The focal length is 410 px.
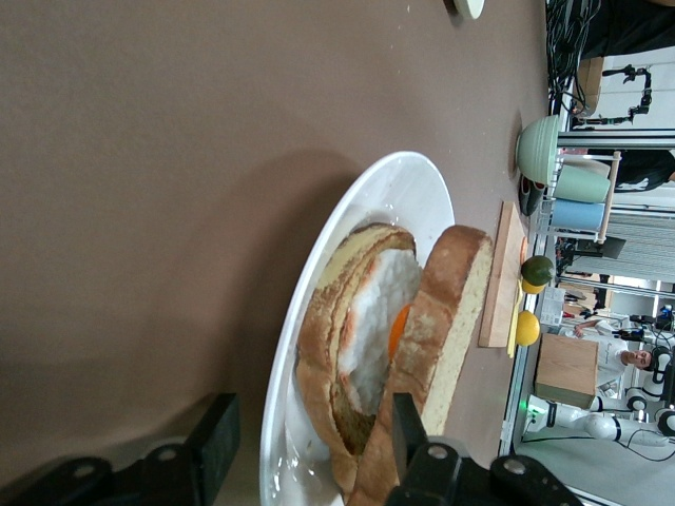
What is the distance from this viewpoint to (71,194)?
0.102m

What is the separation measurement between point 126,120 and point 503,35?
0.532m

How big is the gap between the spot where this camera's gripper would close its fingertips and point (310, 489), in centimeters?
6.1

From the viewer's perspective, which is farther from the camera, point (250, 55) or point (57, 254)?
point (250, 55)

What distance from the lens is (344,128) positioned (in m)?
0.211

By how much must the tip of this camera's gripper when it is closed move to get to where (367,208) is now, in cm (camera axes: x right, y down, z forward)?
(2.4, -8.7, 3.9)

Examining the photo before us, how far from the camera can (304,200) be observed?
18.9 cm

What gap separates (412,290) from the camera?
22.3cm

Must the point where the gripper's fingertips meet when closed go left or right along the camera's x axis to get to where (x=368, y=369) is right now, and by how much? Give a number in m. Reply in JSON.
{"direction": "right", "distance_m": 0.024}

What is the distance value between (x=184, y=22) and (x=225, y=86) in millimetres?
23

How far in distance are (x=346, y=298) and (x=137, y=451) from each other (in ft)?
0.324

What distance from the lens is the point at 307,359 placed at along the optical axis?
18.8cm

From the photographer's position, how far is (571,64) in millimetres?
1110

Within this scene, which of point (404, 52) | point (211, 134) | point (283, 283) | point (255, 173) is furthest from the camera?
point (404, 52)

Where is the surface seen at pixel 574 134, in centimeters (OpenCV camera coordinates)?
(71.4, -37.7, 124.1)

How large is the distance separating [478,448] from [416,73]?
74.1 centimetres

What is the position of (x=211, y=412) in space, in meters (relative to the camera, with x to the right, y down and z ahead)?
(-0.045, 0.053, 0.140)

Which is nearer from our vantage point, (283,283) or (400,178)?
(283,283)

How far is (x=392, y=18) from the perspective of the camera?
242 millimetres

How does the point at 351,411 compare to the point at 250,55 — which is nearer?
the point at 250,55

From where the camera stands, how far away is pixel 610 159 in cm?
95.4

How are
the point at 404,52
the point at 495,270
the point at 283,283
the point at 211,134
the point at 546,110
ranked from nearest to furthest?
the point at 211,134 < the point at 283,283 < the point at 404,52 < the point at 495,270 < the point at 546,110

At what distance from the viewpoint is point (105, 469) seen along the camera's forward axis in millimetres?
106

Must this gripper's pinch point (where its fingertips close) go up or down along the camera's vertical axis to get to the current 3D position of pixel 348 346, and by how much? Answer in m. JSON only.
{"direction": "up", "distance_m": 0.021}

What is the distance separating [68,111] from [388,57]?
19.4 centimetres

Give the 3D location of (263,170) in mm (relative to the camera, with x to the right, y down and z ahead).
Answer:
(-31, -35, 162)

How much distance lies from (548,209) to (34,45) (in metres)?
1.105
